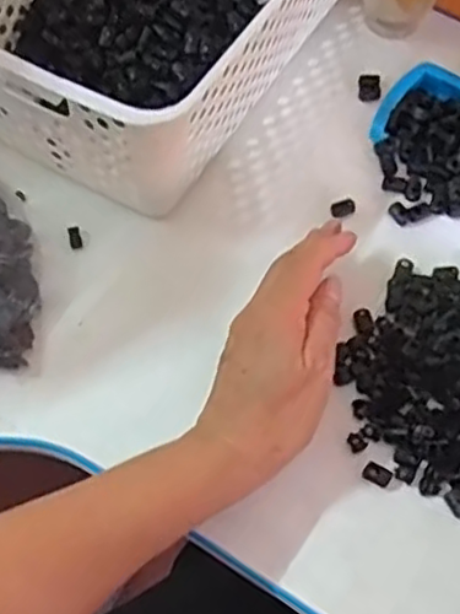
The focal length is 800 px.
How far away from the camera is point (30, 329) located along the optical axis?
473 millimetres

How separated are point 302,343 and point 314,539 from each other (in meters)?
0.107

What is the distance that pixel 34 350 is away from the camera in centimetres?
47.3

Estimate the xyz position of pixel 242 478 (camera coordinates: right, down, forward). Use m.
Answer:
(0.006, 0.085, 0.398)

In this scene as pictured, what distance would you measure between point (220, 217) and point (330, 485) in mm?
190

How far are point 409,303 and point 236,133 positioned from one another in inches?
6.87

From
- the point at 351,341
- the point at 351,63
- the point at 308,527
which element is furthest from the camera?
the point at 351,63

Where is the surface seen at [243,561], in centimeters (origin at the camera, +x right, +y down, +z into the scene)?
(0.7, 13.2, 41.3)

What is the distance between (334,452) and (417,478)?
47 millimetres

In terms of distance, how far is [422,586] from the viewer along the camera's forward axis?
0.425 m

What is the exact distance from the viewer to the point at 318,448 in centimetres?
45.0

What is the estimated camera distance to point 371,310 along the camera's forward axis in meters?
0.499

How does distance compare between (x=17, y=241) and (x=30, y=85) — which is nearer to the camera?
(x=30, y=85)

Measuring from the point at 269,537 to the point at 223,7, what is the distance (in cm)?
40.1

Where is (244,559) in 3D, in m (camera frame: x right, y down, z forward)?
(0.007, 0.131, 0.414)

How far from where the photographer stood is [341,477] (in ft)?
1.463

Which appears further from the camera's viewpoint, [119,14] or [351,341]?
[119,14]

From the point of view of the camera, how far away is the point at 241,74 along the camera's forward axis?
49.8cm

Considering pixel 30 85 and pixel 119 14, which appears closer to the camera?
pixel 30 85

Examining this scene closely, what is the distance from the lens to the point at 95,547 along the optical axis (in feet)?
1.096

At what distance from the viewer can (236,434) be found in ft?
1.294

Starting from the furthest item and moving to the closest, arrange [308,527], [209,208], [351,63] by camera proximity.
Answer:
1. [351,63]
2. [209,208]
3. [308,527]

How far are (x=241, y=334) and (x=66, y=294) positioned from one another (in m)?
0.126
